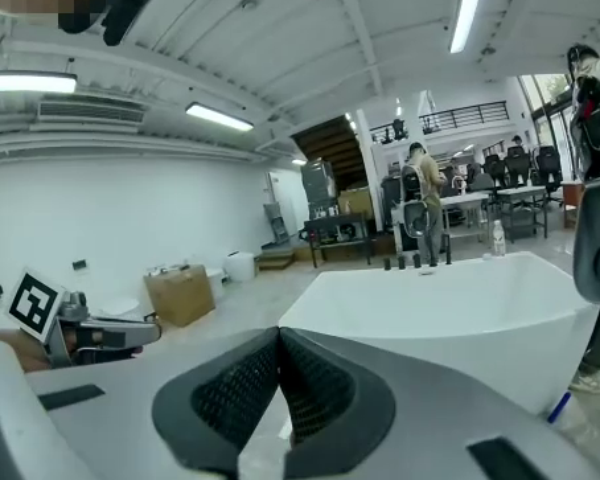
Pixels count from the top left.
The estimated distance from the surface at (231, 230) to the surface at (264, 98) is 8.5 feet.
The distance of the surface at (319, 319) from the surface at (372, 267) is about 6.8 feet.
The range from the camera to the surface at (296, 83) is 7.8 feet.
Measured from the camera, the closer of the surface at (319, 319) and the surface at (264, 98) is the surface at (319, 319).
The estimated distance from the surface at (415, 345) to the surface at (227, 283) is 11.5 feet.
